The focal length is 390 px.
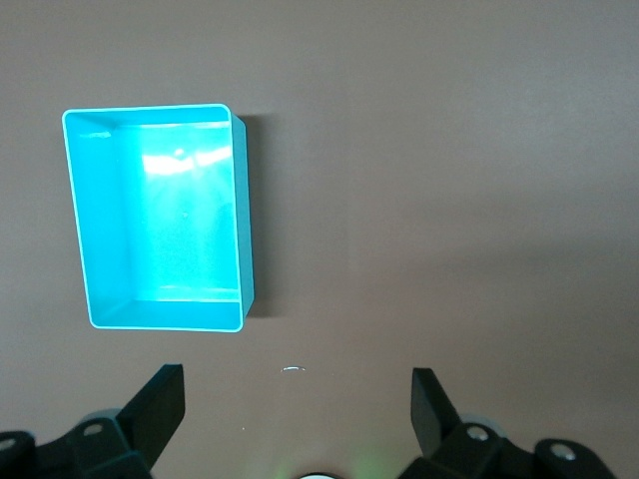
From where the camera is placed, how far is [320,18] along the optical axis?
1.865 ft

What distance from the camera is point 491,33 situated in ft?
1.814

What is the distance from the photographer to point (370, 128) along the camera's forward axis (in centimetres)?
59.2

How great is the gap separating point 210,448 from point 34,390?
0.355m

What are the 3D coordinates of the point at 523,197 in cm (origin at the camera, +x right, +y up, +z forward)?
(30.9, 7.2, 59.2)

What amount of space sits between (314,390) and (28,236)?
1.877 ft

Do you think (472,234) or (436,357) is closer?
(472,234)

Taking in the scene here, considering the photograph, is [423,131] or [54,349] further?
[54,349]

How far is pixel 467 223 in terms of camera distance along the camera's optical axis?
0.607 m

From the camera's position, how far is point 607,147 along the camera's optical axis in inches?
22.39

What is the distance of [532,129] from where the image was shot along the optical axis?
57.3 cm

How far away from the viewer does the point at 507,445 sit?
0.104m

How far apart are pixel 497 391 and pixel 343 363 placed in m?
0.266

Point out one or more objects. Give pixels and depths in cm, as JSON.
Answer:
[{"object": "turquoise bin", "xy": [240, 221], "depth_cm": 57.0}]

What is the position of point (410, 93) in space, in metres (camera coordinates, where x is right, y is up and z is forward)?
(0.132, 0.226, 0.578)

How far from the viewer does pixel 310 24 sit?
1.874ft

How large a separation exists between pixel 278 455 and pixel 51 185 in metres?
0.626

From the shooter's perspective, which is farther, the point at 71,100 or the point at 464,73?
the point at 71,100
